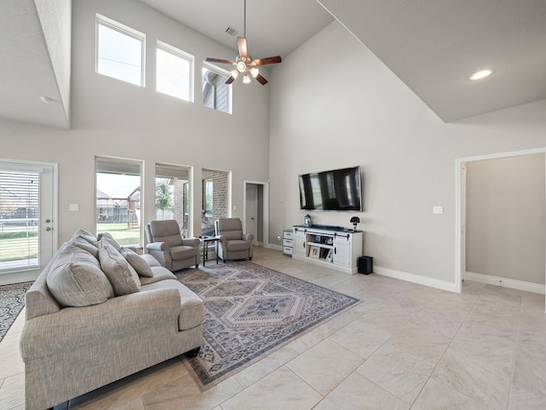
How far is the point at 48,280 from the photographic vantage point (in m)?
1.53

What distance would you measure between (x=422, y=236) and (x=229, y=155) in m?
4.77

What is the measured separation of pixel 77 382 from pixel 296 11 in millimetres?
6848

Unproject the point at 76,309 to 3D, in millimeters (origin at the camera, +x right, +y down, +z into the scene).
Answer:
(-1277, 678, 1454)

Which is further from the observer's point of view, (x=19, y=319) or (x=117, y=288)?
(x=19, y=319)

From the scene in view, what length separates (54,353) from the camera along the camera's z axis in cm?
135

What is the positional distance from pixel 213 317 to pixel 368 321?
1775mm

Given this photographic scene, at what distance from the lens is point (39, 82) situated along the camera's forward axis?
2.45 metres

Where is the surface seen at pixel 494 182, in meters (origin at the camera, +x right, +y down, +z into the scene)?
(3.68, -0.37, 4.03)

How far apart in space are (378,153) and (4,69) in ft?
17.3

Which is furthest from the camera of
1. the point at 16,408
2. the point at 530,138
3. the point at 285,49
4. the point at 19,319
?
the point at 285,49

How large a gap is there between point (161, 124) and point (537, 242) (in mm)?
7096

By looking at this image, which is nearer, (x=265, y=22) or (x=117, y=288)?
(x=117, y=288)

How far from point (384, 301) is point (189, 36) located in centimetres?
692

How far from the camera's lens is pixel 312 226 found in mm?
5492

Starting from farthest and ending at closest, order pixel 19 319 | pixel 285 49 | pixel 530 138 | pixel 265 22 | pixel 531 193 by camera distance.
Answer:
pixel 285 49
pixel 265 22
pixel 531 193
pixel 530 138
pixel 19 319

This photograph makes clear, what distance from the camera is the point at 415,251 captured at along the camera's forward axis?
163 inches

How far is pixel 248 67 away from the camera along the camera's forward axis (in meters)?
3.99

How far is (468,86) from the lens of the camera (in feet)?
8.89

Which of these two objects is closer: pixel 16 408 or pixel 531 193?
pixel 16 408

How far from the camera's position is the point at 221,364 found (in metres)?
1.90

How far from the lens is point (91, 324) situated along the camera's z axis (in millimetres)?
1439

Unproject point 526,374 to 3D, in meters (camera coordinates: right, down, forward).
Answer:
(1.96, 1.32, 1.89)
